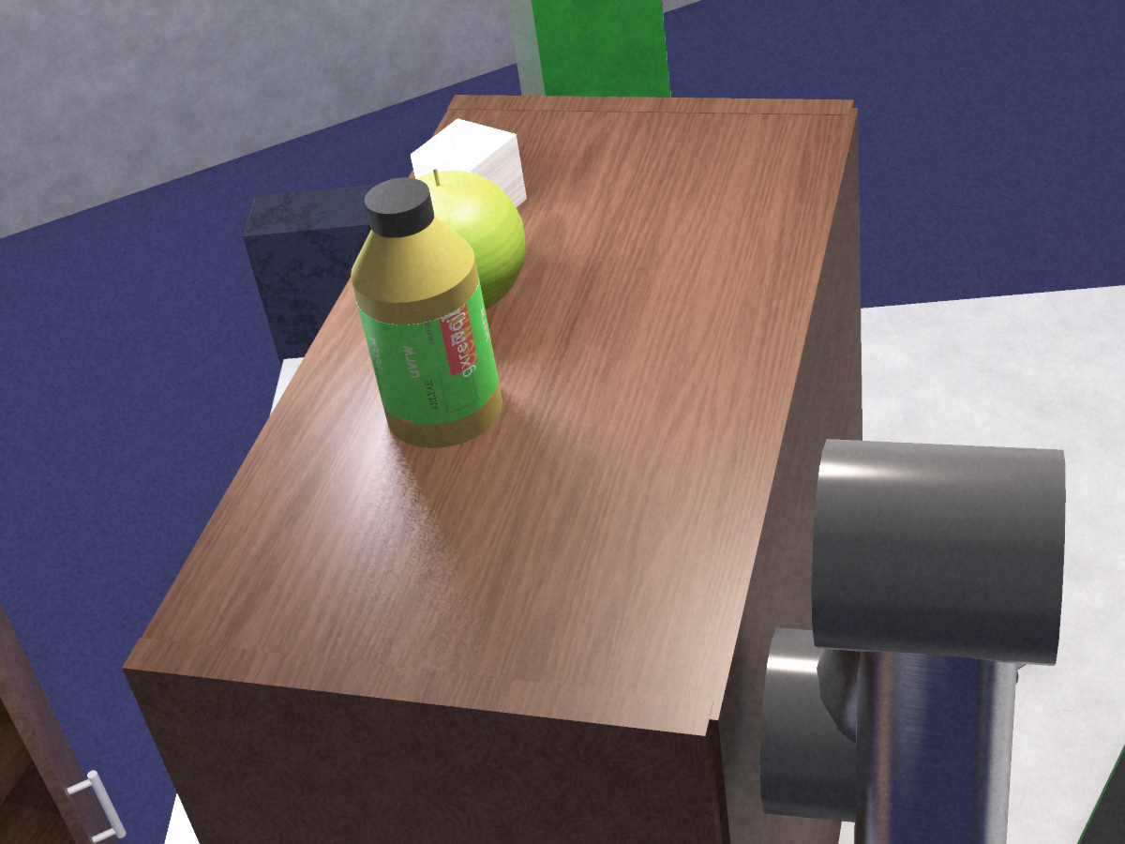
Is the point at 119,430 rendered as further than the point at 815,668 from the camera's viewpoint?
Yes

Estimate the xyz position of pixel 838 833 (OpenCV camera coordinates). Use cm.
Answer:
(19.8, 29.5, 119.5)

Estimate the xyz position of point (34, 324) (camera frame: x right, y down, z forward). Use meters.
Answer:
(-1.103, -0.205, 3.472)

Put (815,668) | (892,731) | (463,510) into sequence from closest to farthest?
(892,731) → (815,668) → (463,510)

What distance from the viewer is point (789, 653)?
688 millimetres

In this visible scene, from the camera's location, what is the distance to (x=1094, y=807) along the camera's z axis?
1.187 metres

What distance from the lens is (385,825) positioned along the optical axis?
754mm

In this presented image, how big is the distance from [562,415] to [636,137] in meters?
0.264

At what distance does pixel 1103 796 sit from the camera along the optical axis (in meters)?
1.192

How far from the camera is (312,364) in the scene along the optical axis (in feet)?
2.882

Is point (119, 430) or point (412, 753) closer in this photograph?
point (412, 753)

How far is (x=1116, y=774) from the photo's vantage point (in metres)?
1.205

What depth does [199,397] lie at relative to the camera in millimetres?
3205

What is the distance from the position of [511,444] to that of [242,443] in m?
2.341

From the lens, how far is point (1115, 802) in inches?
46.74

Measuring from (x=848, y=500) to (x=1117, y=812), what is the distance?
0.702m

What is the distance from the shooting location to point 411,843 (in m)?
0.758

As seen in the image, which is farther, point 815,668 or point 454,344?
point 454,344

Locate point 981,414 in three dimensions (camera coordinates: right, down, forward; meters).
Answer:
(0.387, -0.007, 1.536)

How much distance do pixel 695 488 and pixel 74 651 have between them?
215.8cm

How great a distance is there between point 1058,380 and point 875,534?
103.9cm

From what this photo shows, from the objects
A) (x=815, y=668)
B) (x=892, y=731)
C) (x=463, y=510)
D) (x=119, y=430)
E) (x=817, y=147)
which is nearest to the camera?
(x=892, y=731)

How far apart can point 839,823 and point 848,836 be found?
0.014 metres
